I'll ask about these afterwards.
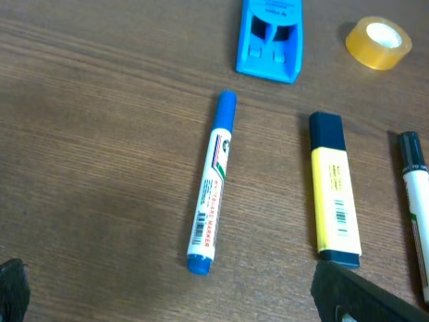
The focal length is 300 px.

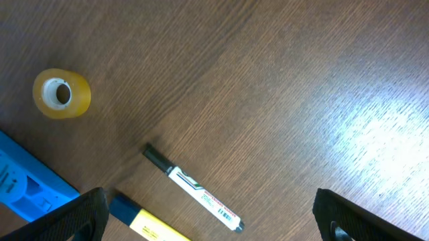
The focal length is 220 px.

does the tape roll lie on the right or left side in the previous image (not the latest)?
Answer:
right
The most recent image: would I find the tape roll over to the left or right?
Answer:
left
